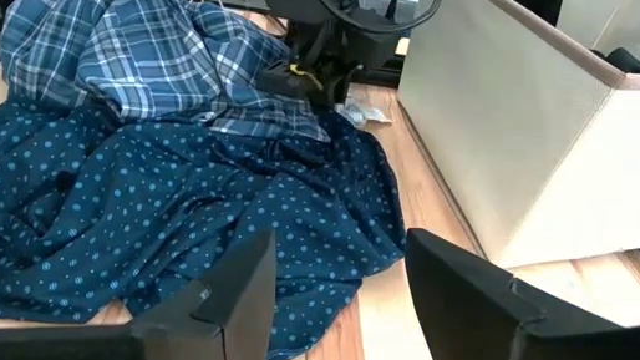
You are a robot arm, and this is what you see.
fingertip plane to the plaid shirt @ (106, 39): 31 centimetres.
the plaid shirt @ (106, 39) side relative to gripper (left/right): Left.
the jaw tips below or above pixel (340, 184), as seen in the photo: Below.
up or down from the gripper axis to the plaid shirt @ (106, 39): Up.
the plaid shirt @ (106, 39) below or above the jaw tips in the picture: Above.
